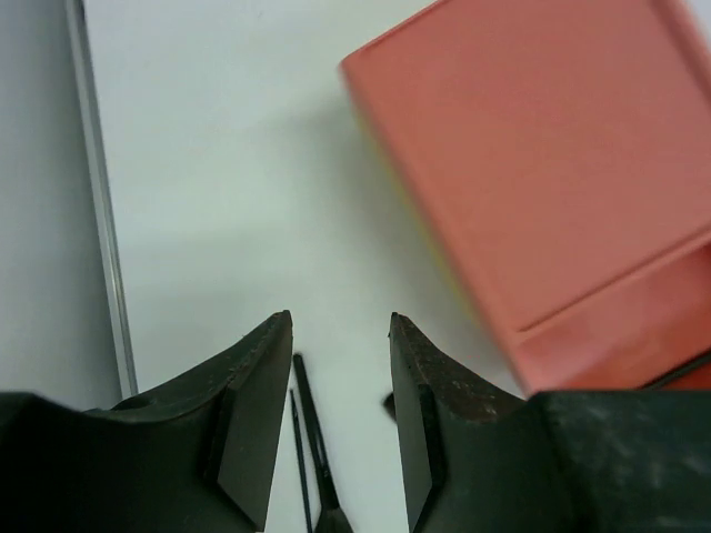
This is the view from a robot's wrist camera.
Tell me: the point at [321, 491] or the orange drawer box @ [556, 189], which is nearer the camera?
orange drawer box @ [556, 189]
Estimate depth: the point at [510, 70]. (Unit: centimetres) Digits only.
25.2
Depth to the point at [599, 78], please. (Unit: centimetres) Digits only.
24.8
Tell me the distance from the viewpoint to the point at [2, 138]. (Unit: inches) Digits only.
16.4
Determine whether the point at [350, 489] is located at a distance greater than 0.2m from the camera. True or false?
True
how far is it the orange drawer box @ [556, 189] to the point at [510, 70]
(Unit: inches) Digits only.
2.9
